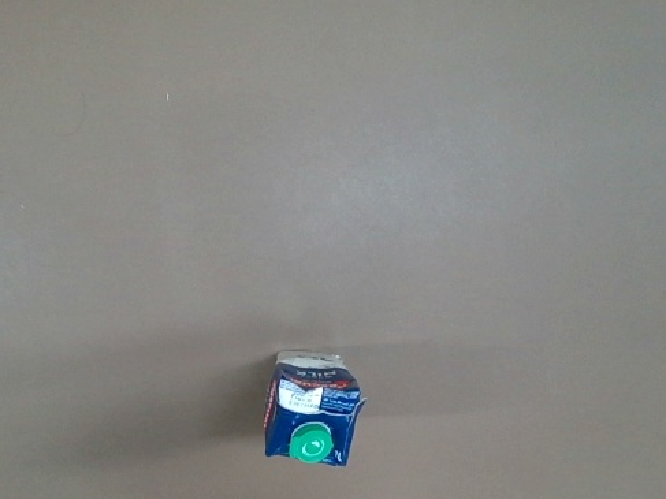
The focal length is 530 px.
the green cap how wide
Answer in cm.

3.3

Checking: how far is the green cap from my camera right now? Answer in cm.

41.2

